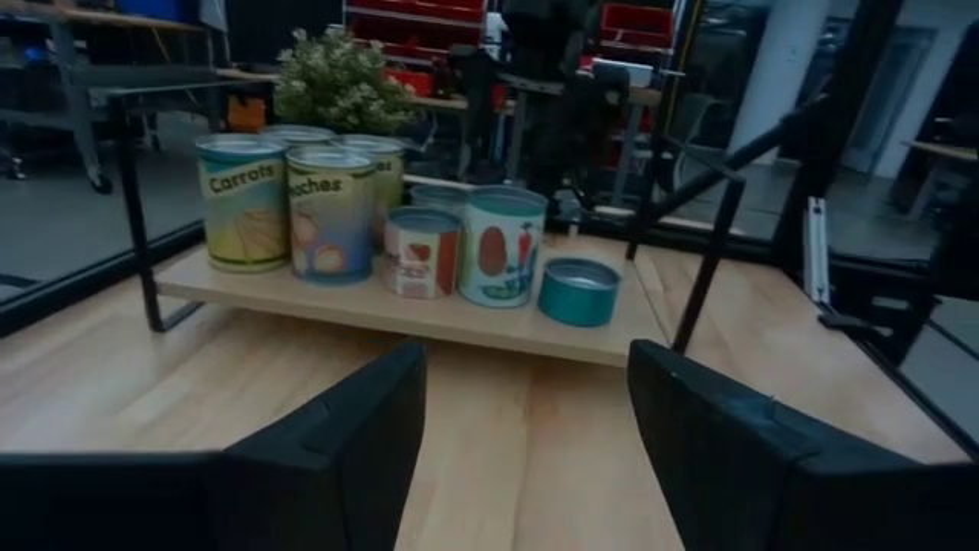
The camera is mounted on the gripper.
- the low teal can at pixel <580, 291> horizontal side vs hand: right
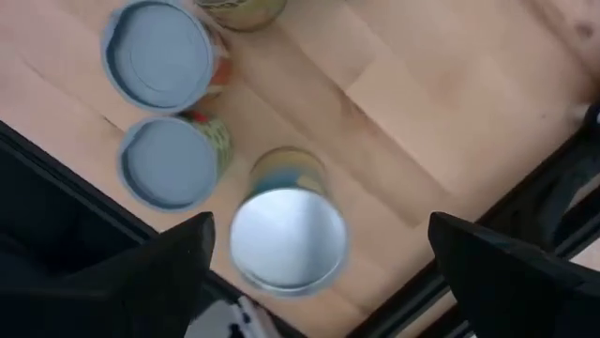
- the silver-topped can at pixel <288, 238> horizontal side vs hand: left
